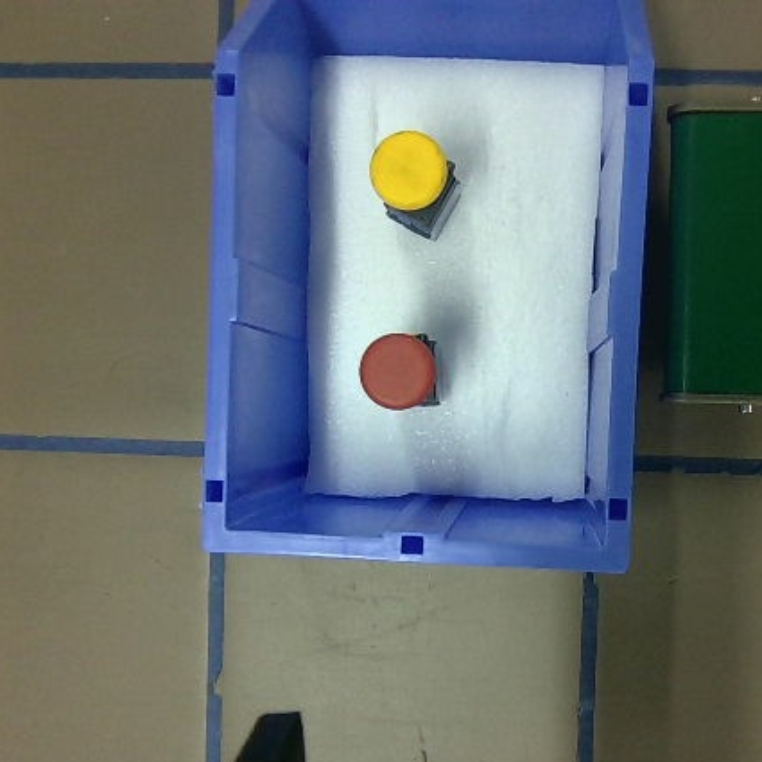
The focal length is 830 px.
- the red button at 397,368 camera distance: 0.42 metres
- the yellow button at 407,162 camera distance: 0.41 metres
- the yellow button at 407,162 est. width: 0.04 metres
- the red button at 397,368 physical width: 0.04 metres
